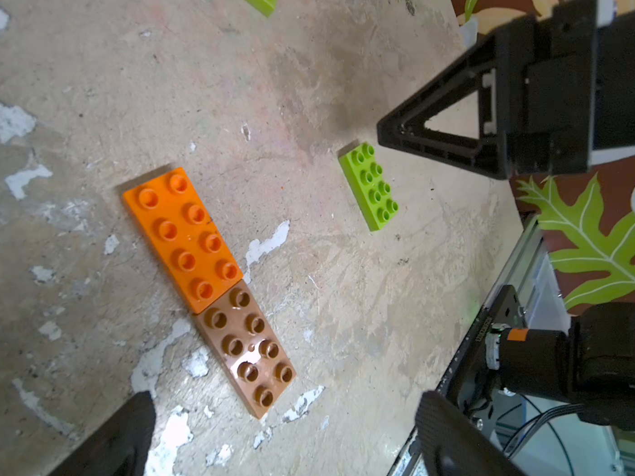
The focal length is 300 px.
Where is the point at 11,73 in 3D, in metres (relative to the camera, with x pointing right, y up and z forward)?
(-0.128, 0.065, 0.115)

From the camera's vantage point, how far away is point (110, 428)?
0.237 feet

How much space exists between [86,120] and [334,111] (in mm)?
174

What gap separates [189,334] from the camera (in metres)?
0.15

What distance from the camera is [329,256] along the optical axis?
0.22 meters

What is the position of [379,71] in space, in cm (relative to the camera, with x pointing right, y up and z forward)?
(5.9, 15.2, 30.2)

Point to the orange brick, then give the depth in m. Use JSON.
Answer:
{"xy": [183, 239], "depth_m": 0.145}

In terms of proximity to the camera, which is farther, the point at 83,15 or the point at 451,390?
the point at 451,390

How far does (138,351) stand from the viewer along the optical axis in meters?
0.13

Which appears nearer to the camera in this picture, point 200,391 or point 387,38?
point 200,391

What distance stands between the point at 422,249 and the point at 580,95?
0.18 metres

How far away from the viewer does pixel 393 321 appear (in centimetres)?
26.3

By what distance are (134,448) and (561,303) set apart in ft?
2.29

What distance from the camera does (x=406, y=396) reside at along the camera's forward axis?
261 millimetres

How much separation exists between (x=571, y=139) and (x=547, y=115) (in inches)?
0.55

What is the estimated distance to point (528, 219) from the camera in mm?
554

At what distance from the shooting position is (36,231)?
4.49 inches
